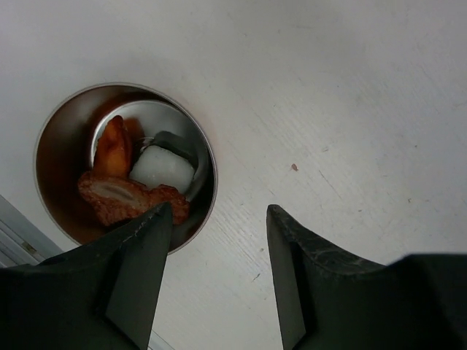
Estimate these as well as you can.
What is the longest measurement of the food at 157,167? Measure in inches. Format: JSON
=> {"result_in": 1.6}
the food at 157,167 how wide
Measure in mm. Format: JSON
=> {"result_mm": 27}
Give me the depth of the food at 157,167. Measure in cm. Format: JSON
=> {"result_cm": 20.6}
